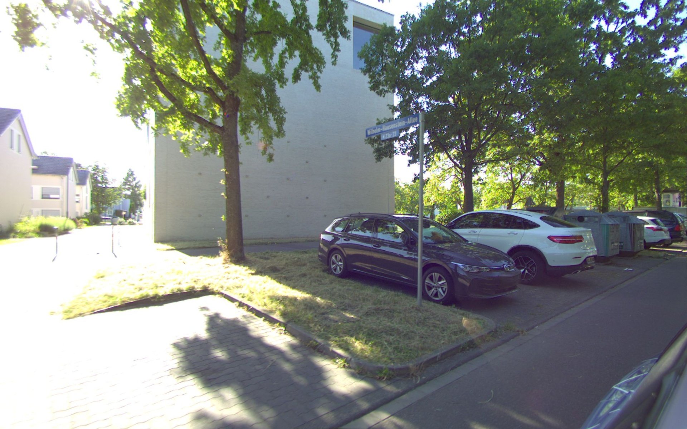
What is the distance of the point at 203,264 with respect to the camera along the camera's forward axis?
8635mm

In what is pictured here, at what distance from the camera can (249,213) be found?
21.1 m

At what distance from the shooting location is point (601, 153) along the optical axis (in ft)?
52.2

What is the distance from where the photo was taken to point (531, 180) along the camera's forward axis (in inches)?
1566

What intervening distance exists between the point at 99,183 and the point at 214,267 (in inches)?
3388

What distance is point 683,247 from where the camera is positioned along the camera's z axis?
16.0 m

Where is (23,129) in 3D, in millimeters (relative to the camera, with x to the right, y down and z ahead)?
(-26741, -6643, 30153)

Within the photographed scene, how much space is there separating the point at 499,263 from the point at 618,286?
3996 millimetres

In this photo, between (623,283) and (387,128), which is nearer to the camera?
(387,128)

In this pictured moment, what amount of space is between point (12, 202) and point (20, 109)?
7406 millimetres

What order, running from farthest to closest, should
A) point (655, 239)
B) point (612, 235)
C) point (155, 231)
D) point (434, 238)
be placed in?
1. point (155, 231)
2. point (655, 239)
3. point (612, 235)
4. point (434, 238)

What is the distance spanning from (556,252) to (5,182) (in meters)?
35.1

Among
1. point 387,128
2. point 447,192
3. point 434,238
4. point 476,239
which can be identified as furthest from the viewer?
point 447,192

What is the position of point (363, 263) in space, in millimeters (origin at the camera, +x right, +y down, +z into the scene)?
(517, 1073, 7429)

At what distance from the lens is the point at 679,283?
772 cm

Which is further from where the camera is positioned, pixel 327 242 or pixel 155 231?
pixel 155 231

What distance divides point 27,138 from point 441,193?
36868mm

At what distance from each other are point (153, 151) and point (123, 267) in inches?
462

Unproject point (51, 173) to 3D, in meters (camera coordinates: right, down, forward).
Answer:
(-37.72, -4.72, 46.68)

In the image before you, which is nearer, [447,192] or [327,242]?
[327,242]

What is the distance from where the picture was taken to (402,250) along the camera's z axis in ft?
21.8

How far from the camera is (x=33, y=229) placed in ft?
83.7

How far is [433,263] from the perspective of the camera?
647 cm
